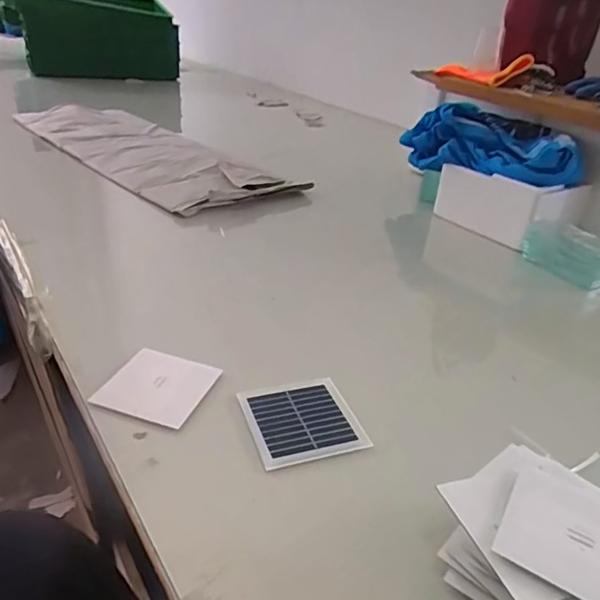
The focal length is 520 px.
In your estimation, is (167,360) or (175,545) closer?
(175,545)

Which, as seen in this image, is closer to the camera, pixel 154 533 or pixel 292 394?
pixel 154 533

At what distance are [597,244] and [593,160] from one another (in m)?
0.183

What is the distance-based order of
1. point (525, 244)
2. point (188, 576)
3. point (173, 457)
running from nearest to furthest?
point (188, 576) < point (173, 457) < point (525, 244)

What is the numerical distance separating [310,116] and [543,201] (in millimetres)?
1019

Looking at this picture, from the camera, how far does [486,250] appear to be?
2.959ft

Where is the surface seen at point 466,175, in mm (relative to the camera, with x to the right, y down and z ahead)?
(289, -216, 908)

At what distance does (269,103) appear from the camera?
180.6 centimetres

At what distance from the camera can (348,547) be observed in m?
0.358

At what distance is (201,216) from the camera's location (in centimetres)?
88.2

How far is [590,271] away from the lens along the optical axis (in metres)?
0.741

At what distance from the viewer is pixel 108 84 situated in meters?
2.081

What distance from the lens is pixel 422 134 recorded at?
3.275 ft

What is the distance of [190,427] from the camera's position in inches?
17.61

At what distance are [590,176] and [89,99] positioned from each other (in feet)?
6.165

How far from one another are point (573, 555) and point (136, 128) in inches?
49.52

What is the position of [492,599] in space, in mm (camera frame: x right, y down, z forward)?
(120, 187, 327)

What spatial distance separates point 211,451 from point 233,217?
1.865ft

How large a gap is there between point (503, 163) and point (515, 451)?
24.34 inches

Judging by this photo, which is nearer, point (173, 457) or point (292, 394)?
point (173, 457)

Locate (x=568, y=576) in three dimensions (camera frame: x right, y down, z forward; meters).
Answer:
(0.153, 0.157, 0.298)

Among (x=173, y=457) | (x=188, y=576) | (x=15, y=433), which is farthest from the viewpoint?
(x=15, y=433)

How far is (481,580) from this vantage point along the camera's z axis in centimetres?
33.4
